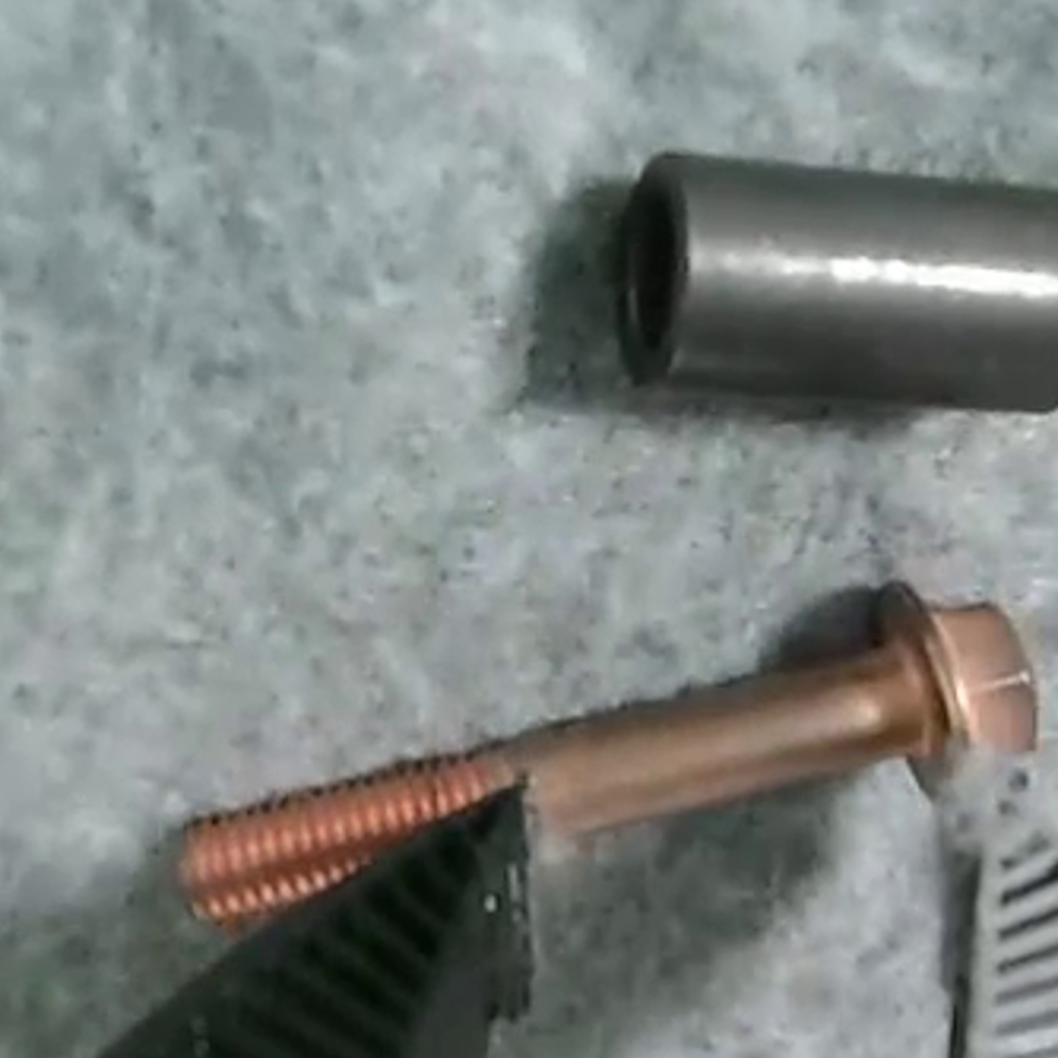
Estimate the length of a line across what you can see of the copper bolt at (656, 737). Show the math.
Real size ≈ 7.0 cm
Edges: (185, 845), (1022, 654)
Apparent size = sqrt((1022 - 185)^2 + (845 - 654)^2) = 859 px
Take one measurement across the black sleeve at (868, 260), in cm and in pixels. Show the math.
Real size ≈ 1.6 cm
Edges: (855, 399), (877, 175)
Apparent size = sqrt((877 - 855)^2 + (399 - 175)^2) = 225 px
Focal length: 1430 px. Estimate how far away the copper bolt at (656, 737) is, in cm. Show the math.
Distance from the camera = focal length * real size / apparent size = 1430 * 7.0 / 859 = 11.7 cm
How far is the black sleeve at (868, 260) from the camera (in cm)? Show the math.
Distance from the camera = focal length * real size / apparent size = 1430 * 1.6 / 225 = 10.2 cm
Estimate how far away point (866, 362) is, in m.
0.101
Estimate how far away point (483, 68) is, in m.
0.094
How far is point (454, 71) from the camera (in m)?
0.093
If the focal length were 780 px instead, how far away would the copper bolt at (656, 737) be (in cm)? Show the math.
Distance from the camera = focal length * real size / apparent size = 780 * 7.0 / 859 = 6.4 cm
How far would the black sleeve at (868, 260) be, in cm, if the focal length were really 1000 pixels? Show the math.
Distance from the camera = focal length * real size / apparent size = 1000 * 1.6 / 225 = 7.1 cm
